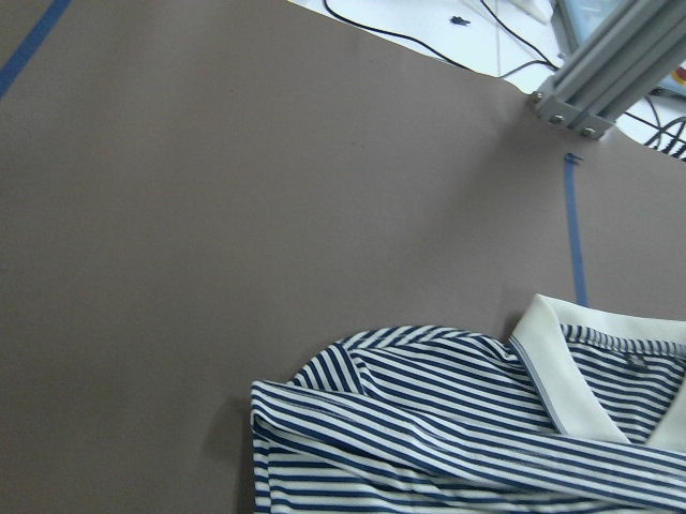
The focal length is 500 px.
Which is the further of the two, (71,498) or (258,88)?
(258,88)

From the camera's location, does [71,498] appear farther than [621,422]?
No

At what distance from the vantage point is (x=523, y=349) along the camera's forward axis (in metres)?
0.390

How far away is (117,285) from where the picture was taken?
26.3 cm

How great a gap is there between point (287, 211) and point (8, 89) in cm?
17.1

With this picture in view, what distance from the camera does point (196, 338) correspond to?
272mm

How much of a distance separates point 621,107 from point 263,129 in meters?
0.414

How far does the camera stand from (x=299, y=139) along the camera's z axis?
1.204 feet

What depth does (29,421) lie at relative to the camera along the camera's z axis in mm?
222

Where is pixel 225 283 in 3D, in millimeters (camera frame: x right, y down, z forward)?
(-69, 14, 293)

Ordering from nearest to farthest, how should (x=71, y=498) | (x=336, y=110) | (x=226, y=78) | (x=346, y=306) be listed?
(x=71, y=498) → (x=346, y=306) → (x=226, y=78) → (x=336, y=110)

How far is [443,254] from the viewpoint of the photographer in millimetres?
400

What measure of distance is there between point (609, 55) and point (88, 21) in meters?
0.450

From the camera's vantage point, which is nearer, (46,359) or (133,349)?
(46,359)

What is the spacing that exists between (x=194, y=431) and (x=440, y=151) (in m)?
0.313

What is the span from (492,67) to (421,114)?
0.366 m

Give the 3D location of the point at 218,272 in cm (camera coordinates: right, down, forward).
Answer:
(-7.4, 0.7, 29.3)

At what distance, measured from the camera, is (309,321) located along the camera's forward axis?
311 millimetres

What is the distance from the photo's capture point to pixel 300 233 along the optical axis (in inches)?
13.18

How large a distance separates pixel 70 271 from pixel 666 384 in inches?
18.83

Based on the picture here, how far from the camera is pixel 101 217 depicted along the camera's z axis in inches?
10.70

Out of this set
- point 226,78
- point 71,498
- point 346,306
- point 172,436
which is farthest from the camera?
point 226,78

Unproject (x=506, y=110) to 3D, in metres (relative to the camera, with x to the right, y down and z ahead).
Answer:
(0.172, -0.158, 0.527)
